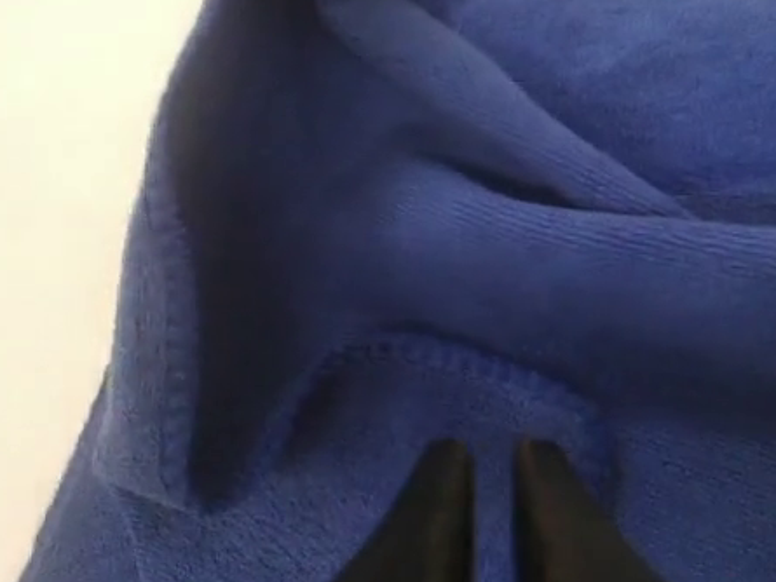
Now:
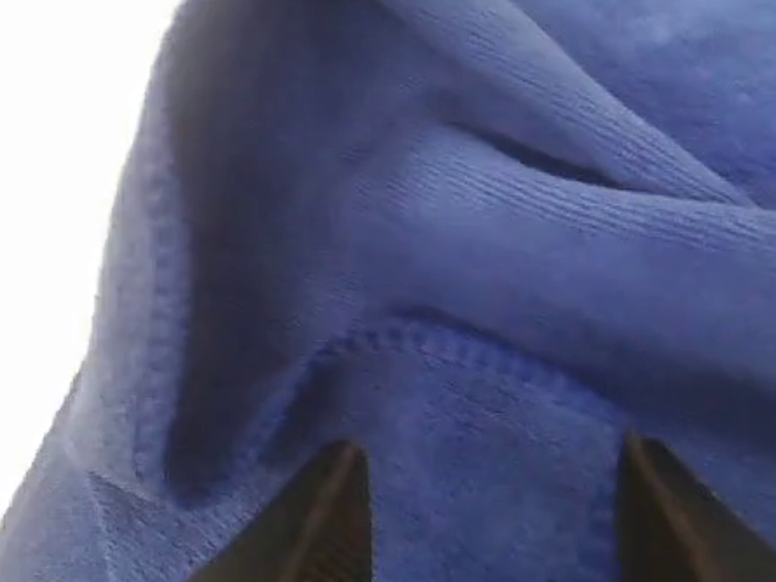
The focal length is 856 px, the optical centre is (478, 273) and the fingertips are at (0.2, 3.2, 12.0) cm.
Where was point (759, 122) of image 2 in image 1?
[695, 138]
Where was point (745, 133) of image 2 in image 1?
[683, 148]
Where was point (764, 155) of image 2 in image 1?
[701, 168]
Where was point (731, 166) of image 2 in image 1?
[672, 178]
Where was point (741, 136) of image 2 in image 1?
[680, 151]
